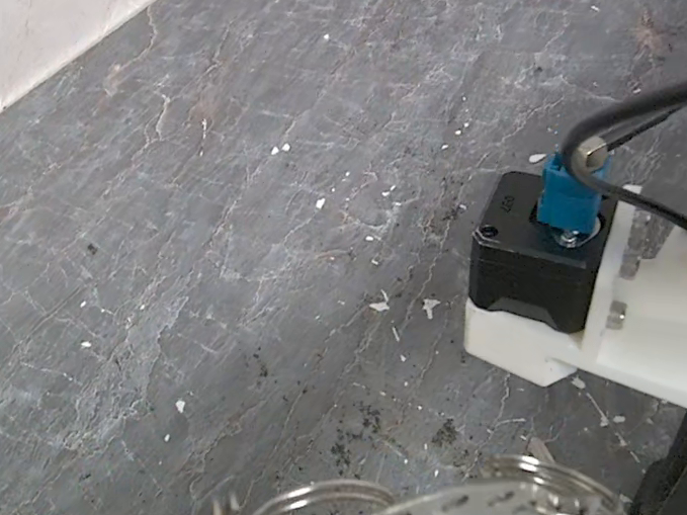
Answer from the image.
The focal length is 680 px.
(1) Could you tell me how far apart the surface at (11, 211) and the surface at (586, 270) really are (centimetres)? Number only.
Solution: 37.6
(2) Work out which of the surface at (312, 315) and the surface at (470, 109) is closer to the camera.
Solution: surface at (312, 315)
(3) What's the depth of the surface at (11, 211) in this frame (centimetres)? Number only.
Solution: 42.9
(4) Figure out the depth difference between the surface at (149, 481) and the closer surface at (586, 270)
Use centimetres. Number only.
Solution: 12.8
